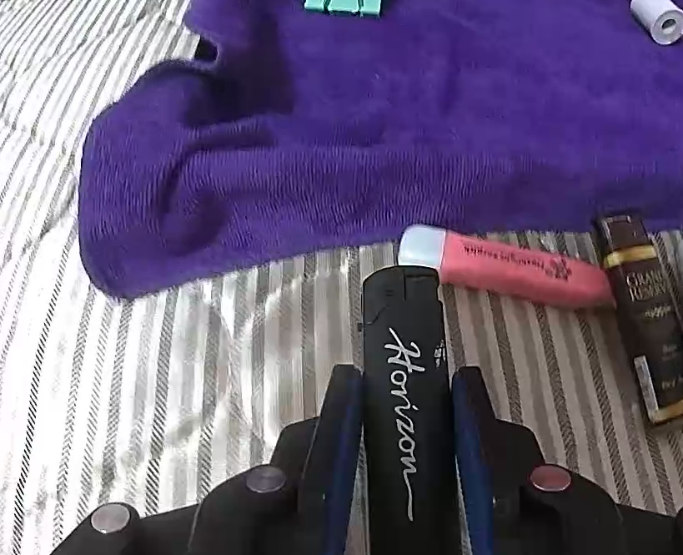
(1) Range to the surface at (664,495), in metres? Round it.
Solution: Somewhere near 0.13 metres.
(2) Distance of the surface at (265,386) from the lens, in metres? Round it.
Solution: The depth is 0.15 metres.
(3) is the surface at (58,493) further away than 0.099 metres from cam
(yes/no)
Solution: yes
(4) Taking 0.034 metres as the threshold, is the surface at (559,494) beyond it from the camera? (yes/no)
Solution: yes
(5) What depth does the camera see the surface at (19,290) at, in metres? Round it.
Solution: It's about 0.17 metres away.
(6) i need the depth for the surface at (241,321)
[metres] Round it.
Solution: Approximately 0.17 metres.
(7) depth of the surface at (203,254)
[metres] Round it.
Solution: About 0.17 metres from the camera.
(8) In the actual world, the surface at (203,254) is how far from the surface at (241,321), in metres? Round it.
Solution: ~0.03 metres
